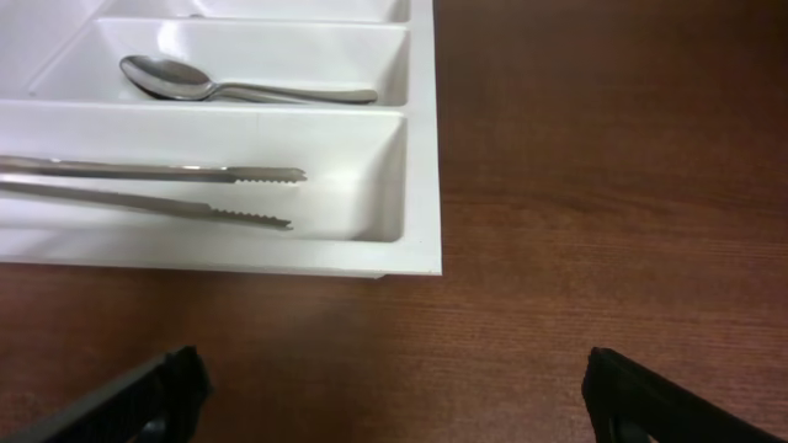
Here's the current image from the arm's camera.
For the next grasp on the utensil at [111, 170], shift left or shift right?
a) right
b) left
b
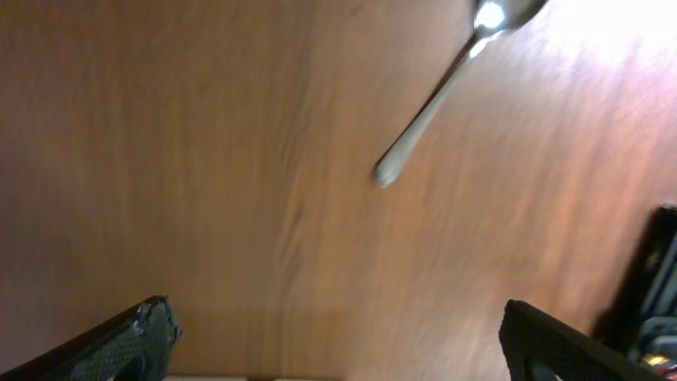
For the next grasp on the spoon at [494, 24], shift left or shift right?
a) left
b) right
b
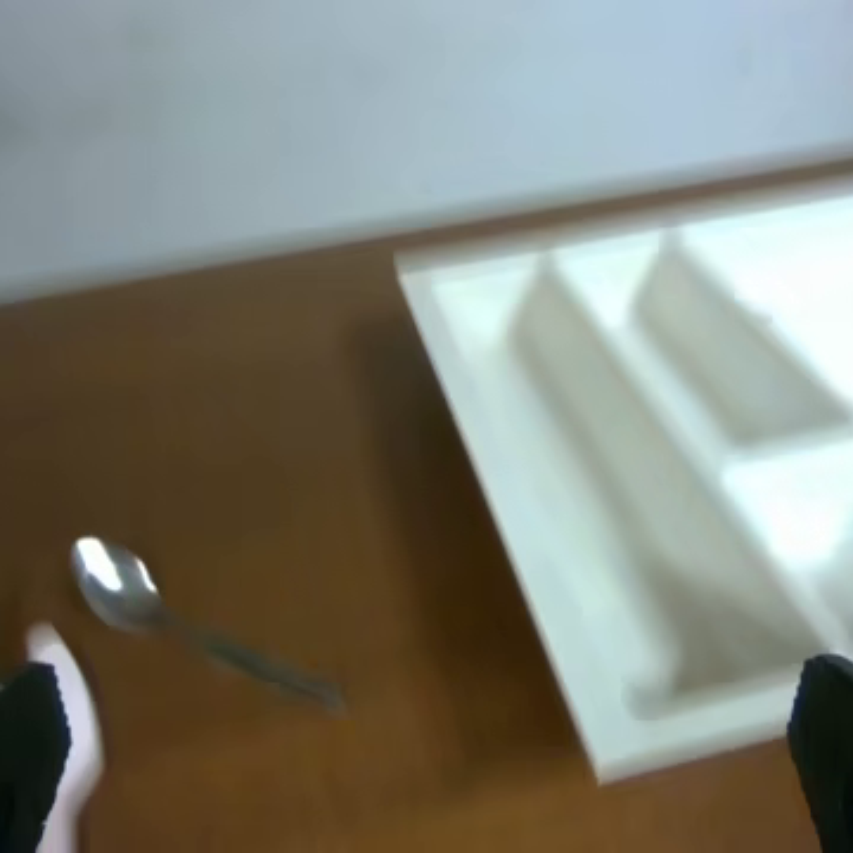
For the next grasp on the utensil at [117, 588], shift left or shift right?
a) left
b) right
a
